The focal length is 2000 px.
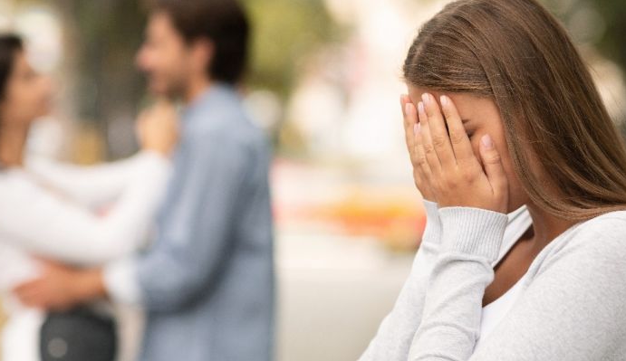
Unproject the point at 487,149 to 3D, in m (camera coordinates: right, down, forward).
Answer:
(0.30, -0.05, 3.47)

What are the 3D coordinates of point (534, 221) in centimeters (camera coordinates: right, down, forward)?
(41, 8, 370)

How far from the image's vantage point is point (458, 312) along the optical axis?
3.36 metres

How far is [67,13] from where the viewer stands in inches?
1434

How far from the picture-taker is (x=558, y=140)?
11.4 feet

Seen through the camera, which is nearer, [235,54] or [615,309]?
[615,309]

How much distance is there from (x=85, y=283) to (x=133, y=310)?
48.4ft

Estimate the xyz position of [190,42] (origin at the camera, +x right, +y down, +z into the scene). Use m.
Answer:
(-0.44, -0.49, 7.11)

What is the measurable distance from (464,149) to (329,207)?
3739 cm

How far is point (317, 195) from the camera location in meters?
51.1

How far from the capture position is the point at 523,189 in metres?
3.54

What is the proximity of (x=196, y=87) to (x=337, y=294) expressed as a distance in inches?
667

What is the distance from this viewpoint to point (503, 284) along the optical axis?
3767 millimetres

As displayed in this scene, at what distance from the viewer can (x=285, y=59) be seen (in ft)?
239

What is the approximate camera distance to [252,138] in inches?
262

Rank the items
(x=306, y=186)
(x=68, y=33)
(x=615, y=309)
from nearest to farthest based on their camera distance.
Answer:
(x=615, y=309), (x=68, y=33), (x=306, y=186)

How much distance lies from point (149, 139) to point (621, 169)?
3.79 m

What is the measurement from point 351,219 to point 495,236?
35.1 m

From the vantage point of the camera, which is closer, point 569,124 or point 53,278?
point 569,124

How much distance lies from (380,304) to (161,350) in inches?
612

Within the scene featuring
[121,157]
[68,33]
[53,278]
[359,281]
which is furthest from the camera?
[121,157]

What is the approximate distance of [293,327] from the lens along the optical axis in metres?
19.6

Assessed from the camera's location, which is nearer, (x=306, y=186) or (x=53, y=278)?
(x=53, y=278)
